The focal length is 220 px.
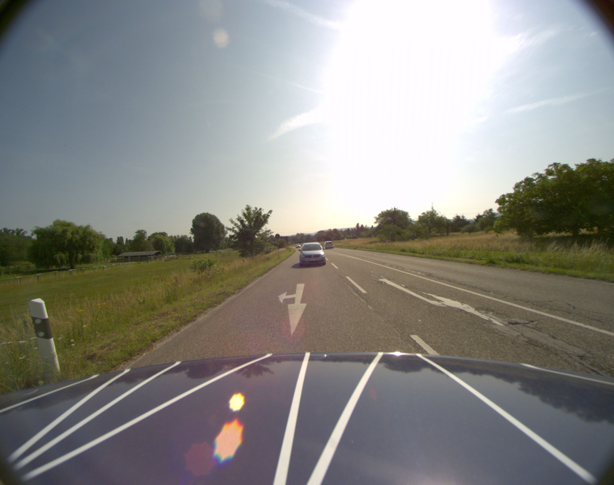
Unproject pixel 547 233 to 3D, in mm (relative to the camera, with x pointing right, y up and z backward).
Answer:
(24697, 1143, -22290)

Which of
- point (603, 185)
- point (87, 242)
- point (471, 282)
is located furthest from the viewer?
point (87, 242)

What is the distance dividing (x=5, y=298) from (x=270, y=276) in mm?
30173

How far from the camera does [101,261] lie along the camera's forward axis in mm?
64049

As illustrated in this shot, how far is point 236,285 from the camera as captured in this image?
8.96m

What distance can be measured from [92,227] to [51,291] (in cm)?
5290

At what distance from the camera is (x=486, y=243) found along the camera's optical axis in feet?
68.2

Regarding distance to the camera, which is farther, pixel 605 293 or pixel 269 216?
pixel 269 216

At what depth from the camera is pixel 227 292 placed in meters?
7.64

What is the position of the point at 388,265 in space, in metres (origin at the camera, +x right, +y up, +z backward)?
(4.91, -1.28, -13.24)

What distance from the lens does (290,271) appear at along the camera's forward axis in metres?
12.8

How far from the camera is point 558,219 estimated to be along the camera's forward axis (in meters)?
19.1

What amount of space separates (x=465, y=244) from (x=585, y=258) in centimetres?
1624

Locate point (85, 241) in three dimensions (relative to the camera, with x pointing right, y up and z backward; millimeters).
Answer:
(-61193, 915, -59210)

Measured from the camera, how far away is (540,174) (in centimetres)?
2191

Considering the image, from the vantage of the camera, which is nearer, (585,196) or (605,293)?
(605,293)

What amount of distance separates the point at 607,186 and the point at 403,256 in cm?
1594

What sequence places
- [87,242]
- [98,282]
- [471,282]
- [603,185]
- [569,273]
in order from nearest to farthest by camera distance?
[471,282], [569,273], [603,185], [98,282], [87,242]

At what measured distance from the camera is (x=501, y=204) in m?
22.0

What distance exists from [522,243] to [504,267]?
1531 centimetres

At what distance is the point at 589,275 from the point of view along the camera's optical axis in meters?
7.83

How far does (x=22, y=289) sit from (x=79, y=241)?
132ft
